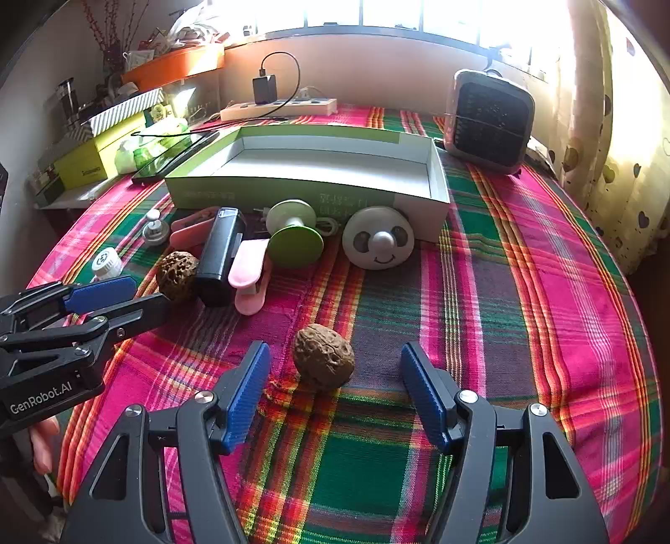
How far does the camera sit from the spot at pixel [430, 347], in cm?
12.7 cm
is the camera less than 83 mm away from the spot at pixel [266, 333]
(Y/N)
N
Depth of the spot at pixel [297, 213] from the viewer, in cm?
16.0 cm
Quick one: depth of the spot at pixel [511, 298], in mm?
146 mm
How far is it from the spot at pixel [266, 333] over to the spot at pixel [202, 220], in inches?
4.3 in
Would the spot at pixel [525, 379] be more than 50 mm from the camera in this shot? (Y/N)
Y
